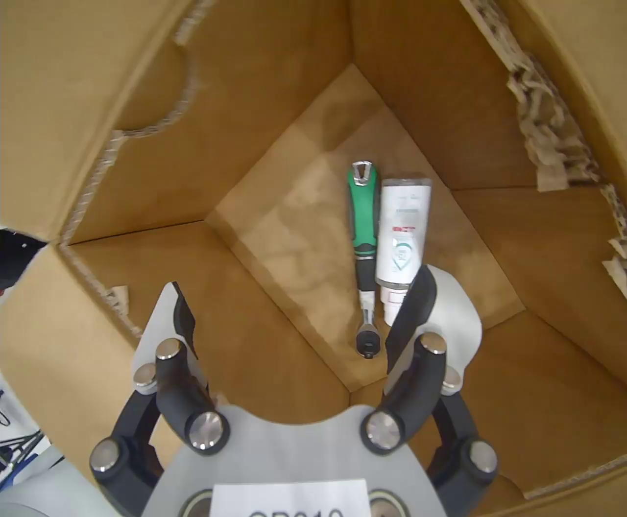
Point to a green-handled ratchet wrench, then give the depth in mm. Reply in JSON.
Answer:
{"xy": [363, 230], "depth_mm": 222}

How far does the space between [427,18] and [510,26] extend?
3.5 centimetres

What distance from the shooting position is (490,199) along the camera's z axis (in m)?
0.149

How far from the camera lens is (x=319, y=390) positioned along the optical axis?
252 millimetres

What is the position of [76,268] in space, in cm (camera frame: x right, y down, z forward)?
(-14.4, 1.1, 14.2)

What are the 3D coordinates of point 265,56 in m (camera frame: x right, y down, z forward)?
(-0.023, -0.108, 0.127)

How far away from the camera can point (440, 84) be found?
0.377 feet

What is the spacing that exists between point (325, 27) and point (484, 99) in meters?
0.106

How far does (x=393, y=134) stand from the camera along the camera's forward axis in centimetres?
21.1

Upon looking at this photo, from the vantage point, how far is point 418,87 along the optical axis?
136 mm

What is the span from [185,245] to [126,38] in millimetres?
169

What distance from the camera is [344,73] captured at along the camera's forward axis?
204 mm

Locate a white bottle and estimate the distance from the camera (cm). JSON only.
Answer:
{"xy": [402, 235], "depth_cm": 20.3}

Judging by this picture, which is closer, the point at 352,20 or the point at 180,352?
the point at 180,352

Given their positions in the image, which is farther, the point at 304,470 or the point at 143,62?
the point at 143,62

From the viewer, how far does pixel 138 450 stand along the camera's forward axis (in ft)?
0.203

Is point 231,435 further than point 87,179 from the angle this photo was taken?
No

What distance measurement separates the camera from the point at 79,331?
0.460ft

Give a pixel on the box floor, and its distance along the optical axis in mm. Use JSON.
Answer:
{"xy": [294, 216], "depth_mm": 253}

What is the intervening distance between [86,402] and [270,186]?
0.737ft
